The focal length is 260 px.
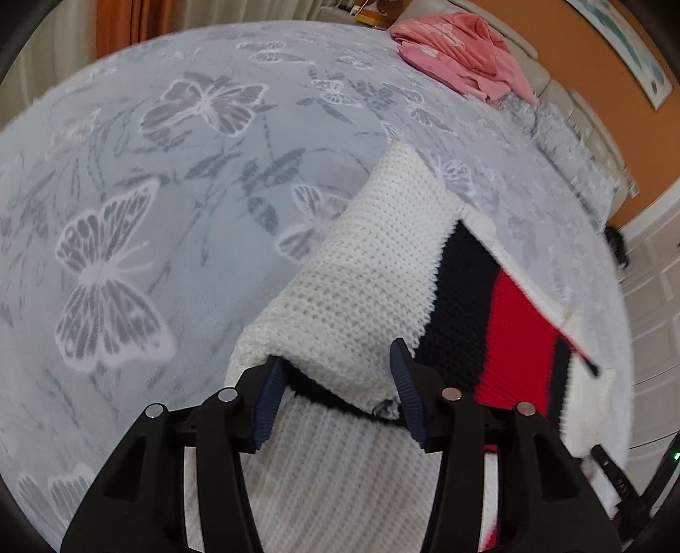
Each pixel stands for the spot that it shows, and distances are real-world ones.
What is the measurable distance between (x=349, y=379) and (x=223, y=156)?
0.562ft

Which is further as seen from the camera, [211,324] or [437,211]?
[437,211]

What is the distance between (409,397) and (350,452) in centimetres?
5.4

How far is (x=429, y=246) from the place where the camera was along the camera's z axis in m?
0.16

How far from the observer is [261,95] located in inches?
8.53

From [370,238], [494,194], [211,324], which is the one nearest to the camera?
[211,324]

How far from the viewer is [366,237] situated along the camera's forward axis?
0.14 metres

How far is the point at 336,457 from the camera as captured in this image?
4.18 inches

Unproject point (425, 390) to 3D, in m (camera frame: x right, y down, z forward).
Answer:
(0.029, 0.038, 0.078)

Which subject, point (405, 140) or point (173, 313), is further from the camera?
point (405, 140)

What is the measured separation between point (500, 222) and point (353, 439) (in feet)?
0.96

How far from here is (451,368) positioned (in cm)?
13.2

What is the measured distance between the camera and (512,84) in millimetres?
735

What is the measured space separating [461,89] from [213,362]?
0.90m

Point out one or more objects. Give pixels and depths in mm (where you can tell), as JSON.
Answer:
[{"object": "pink garment", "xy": [459, 51]}, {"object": "small cream knit sweater", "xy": [361, 272], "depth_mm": 130}, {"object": "grey butterfly blanket", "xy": [169, 191], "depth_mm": 139}]

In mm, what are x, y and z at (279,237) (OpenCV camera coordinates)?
(-36, -24, 155)

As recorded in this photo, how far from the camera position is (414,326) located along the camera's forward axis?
13.4 centimetres

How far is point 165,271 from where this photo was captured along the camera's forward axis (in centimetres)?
12.0
